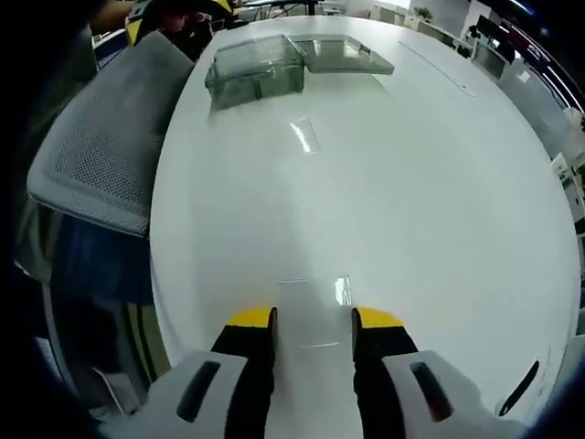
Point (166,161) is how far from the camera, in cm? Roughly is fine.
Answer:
17
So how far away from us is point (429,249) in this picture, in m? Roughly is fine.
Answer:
0.13
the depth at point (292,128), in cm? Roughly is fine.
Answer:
18
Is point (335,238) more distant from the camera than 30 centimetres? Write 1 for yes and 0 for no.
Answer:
0
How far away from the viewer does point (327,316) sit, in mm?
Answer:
119
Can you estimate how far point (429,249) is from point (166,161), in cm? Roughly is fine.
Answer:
28
